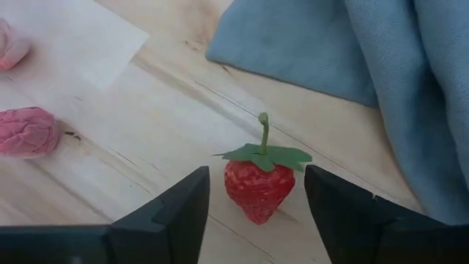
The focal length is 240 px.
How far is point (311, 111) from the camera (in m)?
0.128
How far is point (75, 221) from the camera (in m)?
0.123
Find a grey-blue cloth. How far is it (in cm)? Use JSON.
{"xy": [352, 59], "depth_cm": 12.4}
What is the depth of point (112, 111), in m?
0.134
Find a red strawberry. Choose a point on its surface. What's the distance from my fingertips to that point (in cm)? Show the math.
Where the fingertips would meet: at (258, 174), depth ≈ 10.9 cm
Red strawberry: at (256, 186), depth ≈ 9.8 cm
Ahead = object depth − fingertip depth = 9.8 − 10.9 = -1.1 cm
Right of the fingertips ≈ -0.2 cm
Down from the fingertips ≈ 0.3 cm
Straight-line distance = √(ahead² + right² + down²) = √((-1.1)² + (-0.2)² + 0.3²) = 1.2 cm
